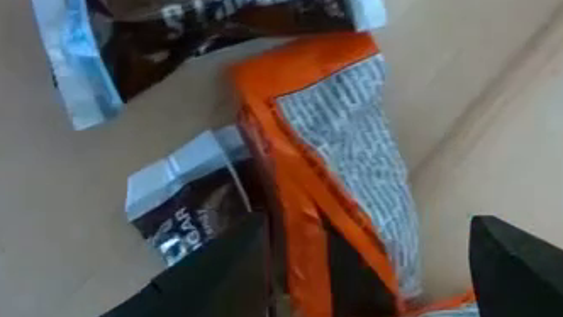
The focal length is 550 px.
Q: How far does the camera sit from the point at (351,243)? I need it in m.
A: 0.119
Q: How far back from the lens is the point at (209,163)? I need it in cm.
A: 12.8
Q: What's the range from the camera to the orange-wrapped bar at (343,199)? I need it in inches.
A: 4.6
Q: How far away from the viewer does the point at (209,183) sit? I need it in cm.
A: 12.7
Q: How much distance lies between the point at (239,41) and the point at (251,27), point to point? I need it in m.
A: 0.009
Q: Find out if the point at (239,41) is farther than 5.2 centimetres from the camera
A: yes
